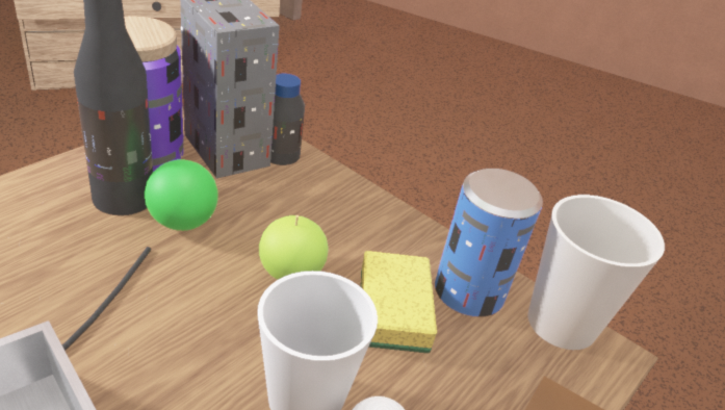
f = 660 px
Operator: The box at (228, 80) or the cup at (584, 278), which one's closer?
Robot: The cup.
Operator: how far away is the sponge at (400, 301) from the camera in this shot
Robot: 21.9 inches.
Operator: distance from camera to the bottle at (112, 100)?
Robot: 22.0 inches.
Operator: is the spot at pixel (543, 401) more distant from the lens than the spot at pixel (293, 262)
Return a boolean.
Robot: False
